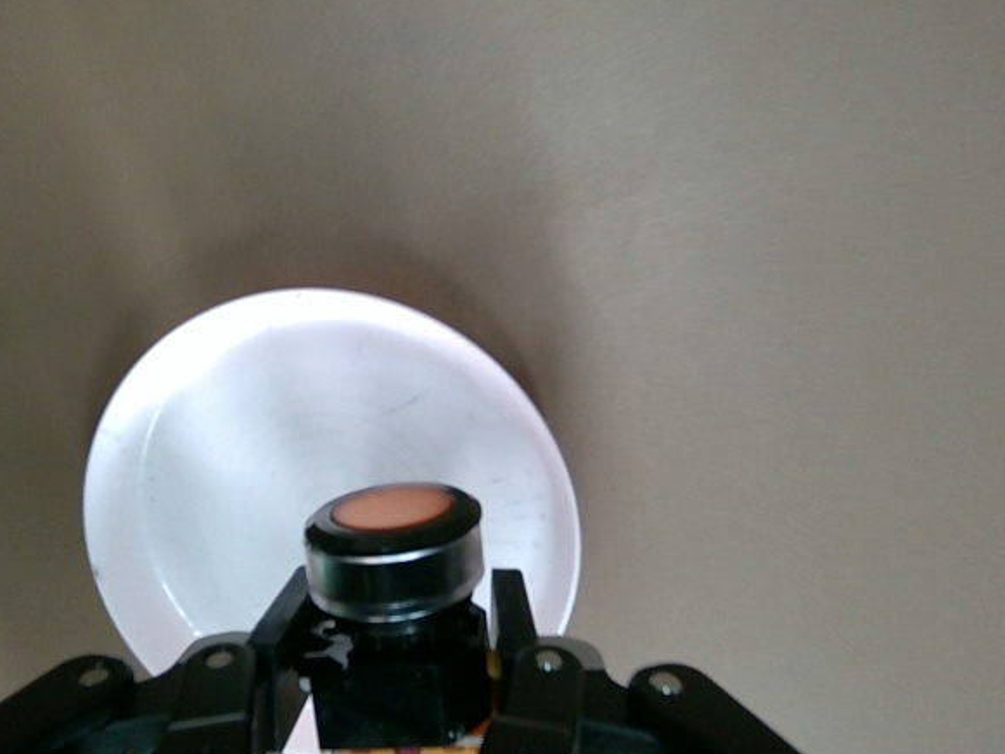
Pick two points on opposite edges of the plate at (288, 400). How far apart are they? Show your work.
True size ≈ 17.8 cm
Edge pixels: (83, 494), (558, 448)
Size in the image = √((558 - 83)² + (494 - 448)²) = 477 px
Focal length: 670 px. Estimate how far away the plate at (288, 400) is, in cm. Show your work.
Depth = focal length × true size / size in the image = 670 × 17.8 / 477 = 25.0 cm
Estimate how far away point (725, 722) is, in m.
0.100
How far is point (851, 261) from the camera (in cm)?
22.8
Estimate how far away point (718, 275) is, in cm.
23.3
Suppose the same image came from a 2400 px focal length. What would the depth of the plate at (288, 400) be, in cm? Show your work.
Depth = focal length × true size / size in the image = 2400 × 17.8 / 477 = 89.6 cm
